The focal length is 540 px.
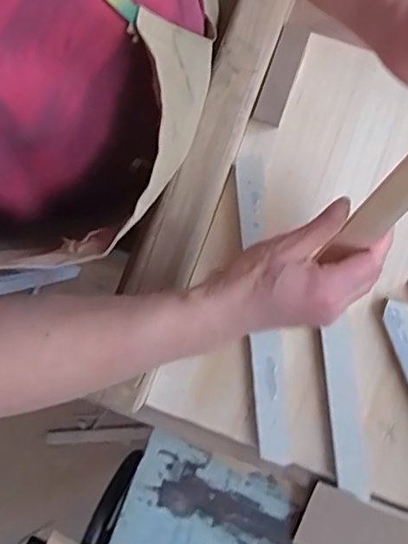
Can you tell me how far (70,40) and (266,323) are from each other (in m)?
0.273

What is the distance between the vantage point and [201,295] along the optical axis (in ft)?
1.465

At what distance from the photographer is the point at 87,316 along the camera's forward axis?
455mm

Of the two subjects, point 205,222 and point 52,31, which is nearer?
point 52,31

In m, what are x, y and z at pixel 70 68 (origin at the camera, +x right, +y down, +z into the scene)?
(-0.070, -0.107, 0.273)

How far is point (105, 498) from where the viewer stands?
2.370 feet

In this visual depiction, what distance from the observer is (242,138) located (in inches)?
21.70

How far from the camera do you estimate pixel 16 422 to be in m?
1.612

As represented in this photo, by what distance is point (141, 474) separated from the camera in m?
0.647

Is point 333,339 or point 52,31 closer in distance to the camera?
point 52,31

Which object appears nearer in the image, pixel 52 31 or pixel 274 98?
pixel 52 31

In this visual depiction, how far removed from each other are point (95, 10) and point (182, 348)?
286 mm

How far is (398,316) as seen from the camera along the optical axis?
537 millimetres

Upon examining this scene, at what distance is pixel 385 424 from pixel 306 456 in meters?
0.083

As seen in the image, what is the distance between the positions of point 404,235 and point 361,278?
14.9 centimetres

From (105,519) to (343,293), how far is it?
0.422 m

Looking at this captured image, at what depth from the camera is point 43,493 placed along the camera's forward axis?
1.585m

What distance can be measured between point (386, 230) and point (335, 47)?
243 mm

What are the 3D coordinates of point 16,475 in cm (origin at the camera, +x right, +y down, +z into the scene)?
(-45.5, 47.2, 160.3)

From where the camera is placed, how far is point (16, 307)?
1.490 feet

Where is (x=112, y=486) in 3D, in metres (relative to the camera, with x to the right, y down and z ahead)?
(-0.100, 0.235, 0.737)
